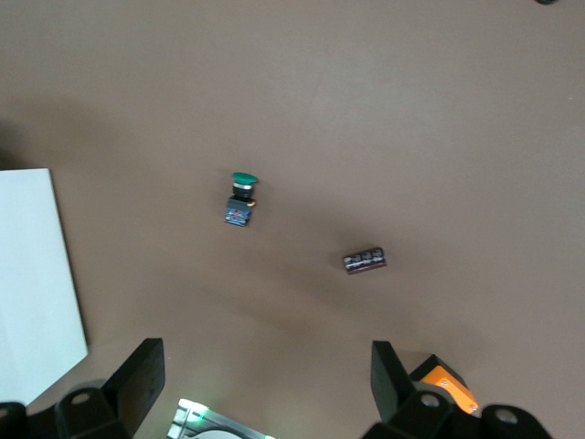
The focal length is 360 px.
Please report the distance between the lens and the point at (91, 140).
around 0.578 m
how far apart the point at (91, 140) and the point at (276, 398)
around 0.549 m
depth from camera for the point at (276, 398)
around 0.640 m
From where this photo was taken, how far away is the point at (524, 15)?
around 0.469 m
Not the pixel distance, the real one: how far is the point at (524, 18) from the point at (59, 212)?
around 0.776 m
